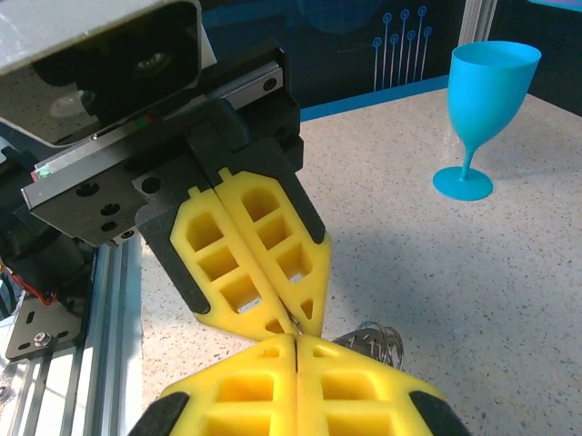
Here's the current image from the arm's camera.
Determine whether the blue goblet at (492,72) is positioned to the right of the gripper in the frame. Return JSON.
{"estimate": true}

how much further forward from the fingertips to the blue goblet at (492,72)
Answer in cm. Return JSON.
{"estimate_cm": 30.0}

